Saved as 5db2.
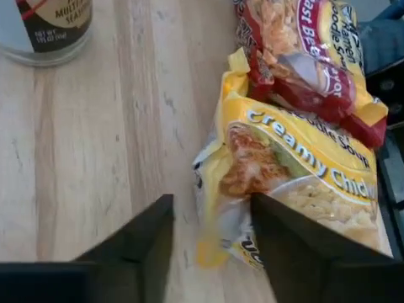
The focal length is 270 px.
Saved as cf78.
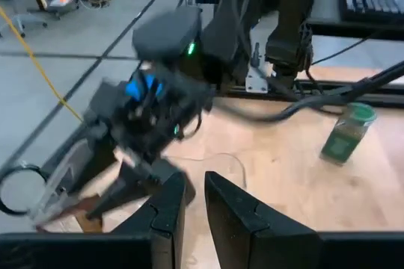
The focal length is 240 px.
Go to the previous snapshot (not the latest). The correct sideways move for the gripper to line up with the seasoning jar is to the left.
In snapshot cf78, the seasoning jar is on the right.
